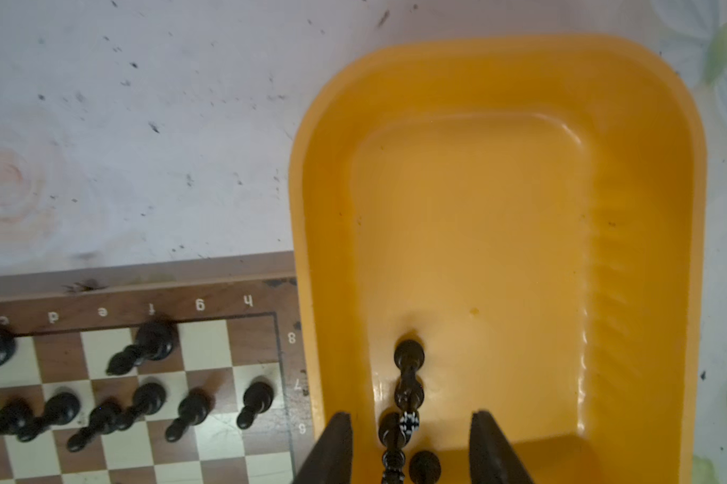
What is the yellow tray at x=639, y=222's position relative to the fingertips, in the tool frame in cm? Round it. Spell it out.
Eleven centimetres right, one centimetre up, nine centimetres forward
